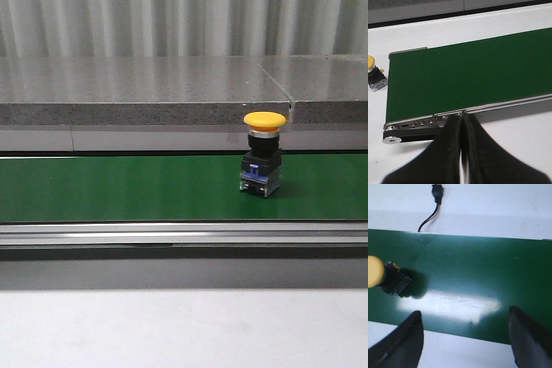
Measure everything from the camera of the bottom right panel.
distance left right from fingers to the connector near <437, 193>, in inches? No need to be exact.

2in left

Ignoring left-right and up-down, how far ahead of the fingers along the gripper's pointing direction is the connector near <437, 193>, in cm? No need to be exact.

30cm

